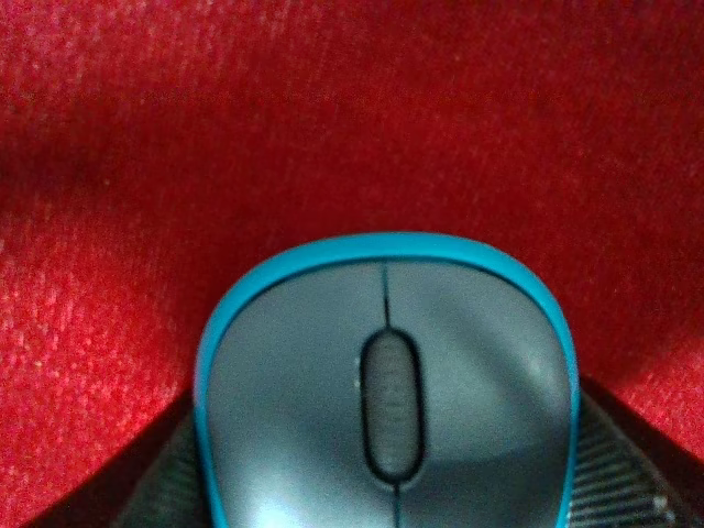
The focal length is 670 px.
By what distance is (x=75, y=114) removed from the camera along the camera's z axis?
0.324ft

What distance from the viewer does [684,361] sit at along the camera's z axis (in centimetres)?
12.1

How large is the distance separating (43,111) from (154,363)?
0.046 meters

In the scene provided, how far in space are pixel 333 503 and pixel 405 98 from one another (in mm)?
58

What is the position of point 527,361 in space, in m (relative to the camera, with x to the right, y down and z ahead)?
(0.024, 0.014, 0.093)

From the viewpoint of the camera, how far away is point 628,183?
105 mm

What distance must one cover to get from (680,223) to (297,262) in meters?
0.062

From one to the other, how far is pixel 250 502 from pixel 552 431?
0.140 ft

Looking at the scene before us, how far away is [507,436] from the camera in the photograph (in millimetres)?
92

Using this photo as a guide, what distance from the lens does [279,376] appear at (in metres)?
0.092

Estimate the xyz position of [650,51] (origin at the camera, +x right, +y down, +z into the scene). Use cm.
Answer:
(4.3, -3.0, 9.6)

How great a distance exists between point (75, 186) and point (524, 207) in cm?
7.0

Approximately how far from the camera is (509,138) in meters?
0.101

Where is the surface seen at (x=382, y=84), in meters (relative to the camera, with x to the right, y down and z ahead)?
(0.005, -0.026, 0.098)

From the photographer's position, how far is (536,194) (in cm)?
10.6

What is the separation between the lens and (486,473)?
3.61 inches

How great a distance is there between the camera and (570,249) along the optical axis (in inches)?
4.33

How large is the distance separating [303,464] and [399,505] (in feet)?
0.046
